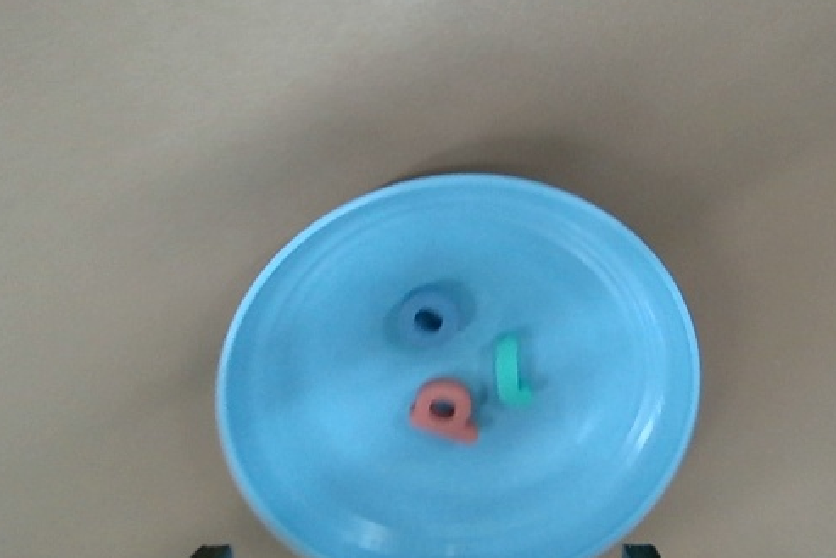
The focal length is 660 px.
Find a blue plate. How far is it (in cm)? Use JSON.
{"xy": [395, 294], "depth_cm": 26.7}
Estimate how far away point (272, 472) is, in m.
0.278
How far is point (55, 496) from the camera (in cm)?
29.1
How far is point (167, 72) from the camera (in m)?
0.232
